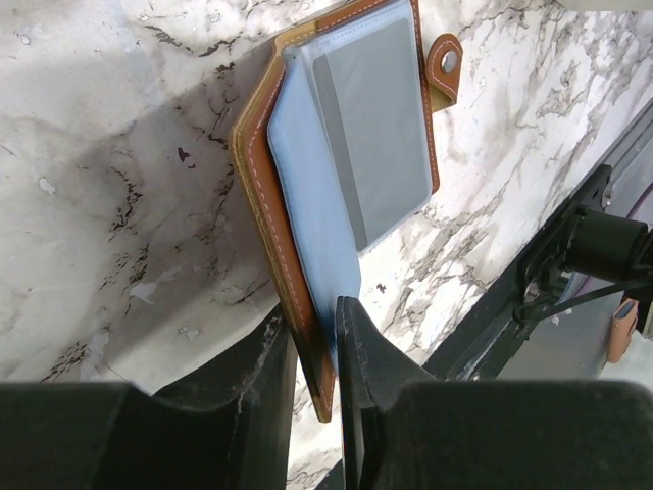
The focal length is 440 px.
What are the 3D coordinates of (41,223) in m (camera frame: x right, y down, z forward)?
(-0.077, -0.006, 0.121)

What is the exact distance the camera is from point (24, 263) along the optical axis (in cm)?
12.1

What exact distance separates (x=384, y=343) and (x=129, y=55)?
103 millimetres

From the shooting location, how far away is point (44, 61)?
11.1 cm

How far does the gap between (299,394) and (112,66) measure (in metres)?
0.165

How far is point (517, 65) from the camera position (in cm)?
27.8

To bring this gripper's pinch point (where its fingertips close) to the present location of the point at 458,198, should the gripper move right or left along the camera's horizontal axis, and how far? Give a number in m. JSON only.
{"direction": "right", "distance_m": 0.085}

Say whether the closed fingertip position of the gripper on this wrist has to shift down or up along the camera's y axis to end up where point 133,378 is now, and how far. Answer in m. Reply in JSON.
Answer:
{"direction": "down", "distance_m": 0.025}

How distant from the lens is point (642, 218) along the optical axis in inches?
26.74

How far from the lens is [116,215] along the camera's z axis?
0.134 metres

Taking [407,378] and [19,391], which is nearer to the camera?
[19,391]

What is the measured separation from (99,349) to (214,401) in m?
0.097

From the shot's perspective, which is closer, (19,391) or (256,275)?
(19,391)

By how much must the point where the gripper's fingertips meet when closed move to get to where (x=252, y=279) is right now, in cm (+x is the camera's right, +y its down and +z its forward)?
(-2.8, -0.7, 2.9)

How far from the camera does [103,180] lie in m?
0.129

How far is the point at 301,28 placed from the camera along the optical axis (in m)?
0.157

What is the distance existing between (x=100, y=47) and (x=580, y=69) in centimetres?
36.4

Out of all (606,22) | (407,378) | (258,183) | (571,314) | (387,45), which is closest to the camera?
(407,378)

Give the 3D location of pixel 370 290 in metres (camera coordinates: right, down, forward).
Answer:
(0.024, 0.025, 0.238)

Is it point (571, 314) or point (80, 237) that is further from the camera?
point (571, 314)

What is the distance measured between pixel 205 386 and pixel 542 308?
16.90 inches

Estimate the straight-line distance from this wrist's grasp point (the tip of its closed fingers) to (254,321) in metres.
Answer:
0.047

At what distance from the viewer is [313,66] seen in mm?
154

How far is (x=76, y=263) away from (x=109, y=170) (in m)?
0.029

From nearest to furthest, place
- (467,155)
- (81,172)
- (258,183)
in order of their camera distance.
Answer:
(258,183)
(81,172)
(467,155)

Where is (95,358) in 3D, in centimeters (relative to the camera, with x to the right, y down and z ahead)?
(-7.4, 3.6, 14.3)

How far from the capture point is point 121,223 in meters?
0.136
